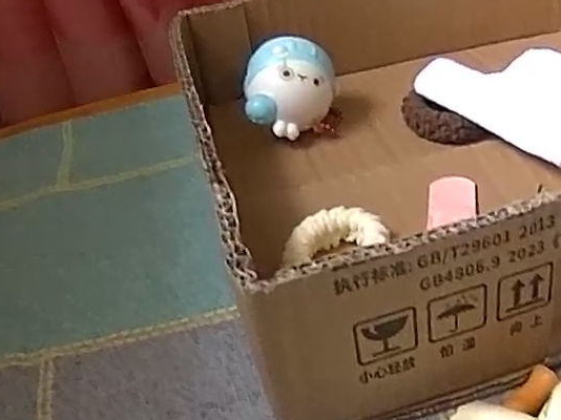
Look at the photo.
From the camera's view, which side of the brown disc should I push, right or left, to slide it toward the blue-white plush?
right

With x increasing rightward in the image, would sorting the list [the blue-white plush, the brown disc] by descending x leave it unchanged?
no

